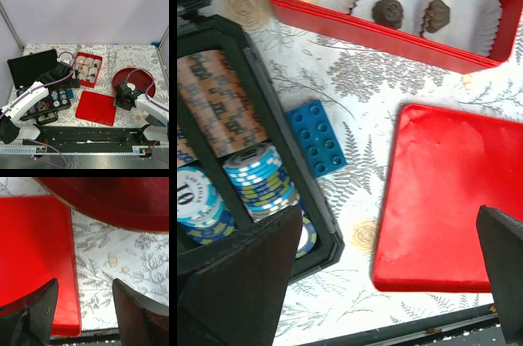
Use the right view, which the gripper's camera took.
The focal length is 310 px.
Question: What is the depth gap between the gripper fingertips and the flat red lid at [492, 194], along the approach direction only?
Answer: 13.0 centimeters in the pointing direction.

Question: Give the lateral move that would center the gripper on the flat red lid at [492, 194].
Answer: Something like 11.3 centimeters right.

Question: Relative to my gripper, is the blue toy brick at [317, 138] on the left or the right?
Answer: Pretty sure it's left.

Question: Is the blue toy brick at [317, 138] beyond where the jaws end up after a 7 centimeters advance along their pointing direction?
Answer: yes

